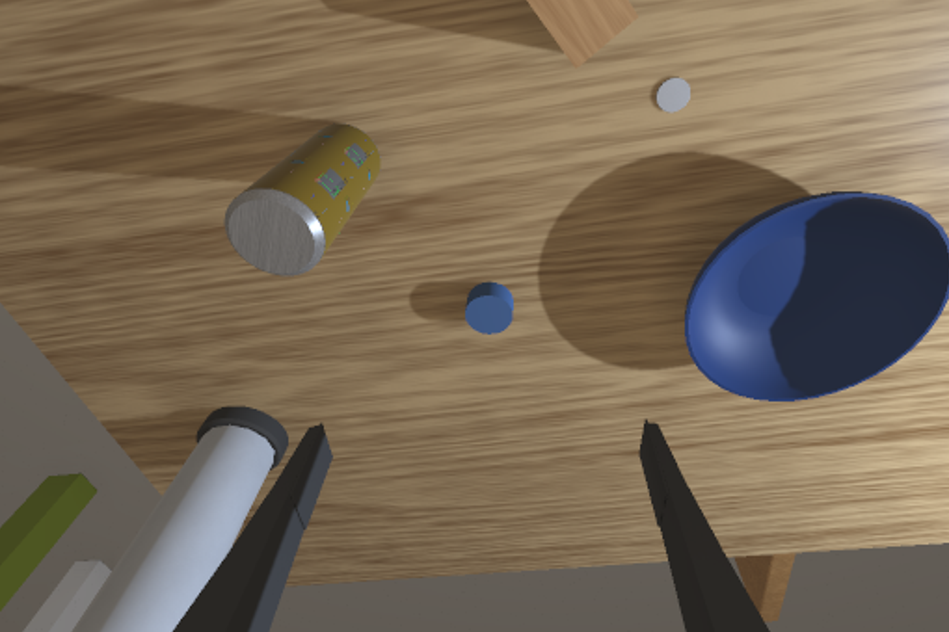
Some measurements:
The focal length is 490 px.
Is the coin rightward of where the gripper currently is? Yep.
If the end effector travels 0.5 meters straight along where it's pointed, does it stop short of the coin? Nope.
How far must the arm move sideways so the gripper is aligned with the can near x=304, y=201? Left: 0.102 meters.
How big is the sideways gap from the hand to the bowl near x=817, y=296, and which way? Right: 0.278 meters.
